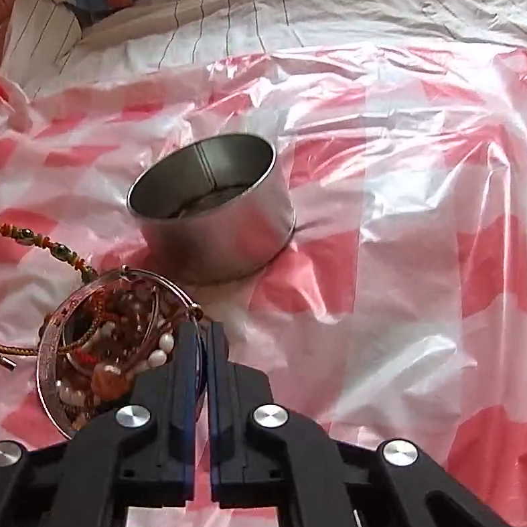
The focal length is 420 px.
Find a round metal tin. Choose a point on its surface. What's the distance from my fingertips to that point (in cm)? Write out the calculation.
Where the fingertips would meet: pixel (205, 350), depth ~ 12.9 cm
Round metal tin: pixel (213, 215), depth ~ 22.0 cm
Ahead = object depth - fingertip depth = 22.0 - 12.9 = 9.1 cm
Right of the fingertips ~ 0.5 cm
Down from the fingertips ~ -4.7 cm
Total distance = sqrt(ahead**2 + right**2 + down**2) = sqrt(9.1**2 + 0.5**2 + (-4.7)**2) = 10.3 cm
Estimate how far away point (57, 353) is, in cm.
22.3
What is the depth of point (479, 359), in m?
0.148
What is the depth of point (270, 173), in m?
0.230
